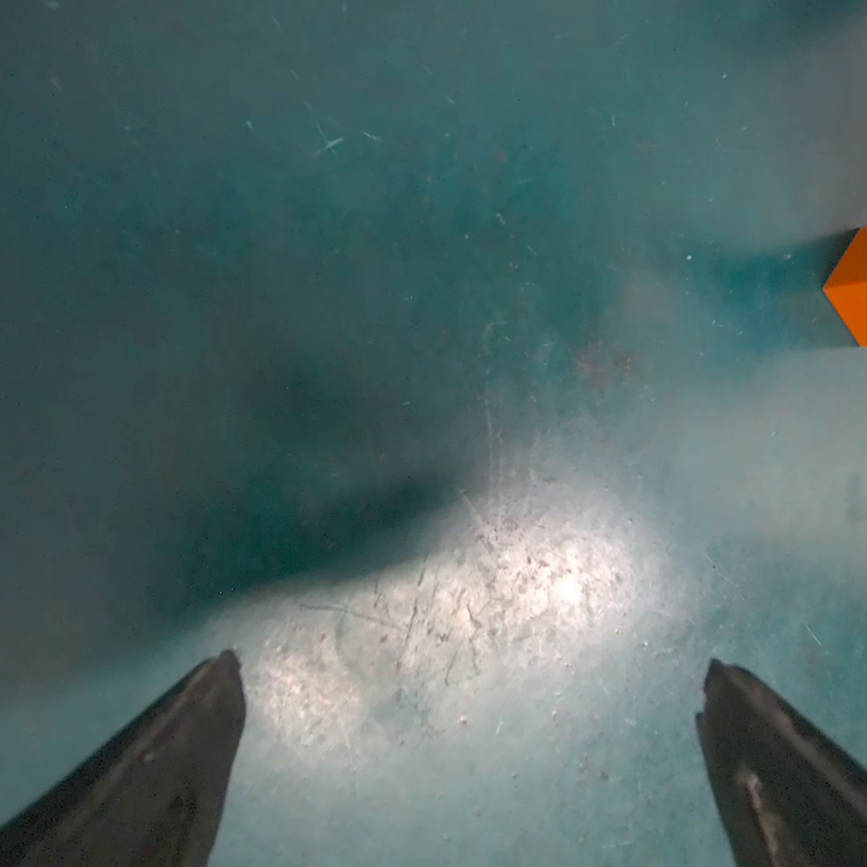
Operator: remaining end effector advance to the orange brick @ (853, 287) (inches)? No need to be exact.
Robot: 4
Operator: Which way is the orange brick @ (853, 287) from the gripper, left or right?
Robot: right
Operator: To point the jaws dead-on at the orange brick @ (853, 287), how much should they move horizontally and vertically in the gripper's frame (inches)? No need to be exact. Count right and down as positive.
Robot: [5, -2]
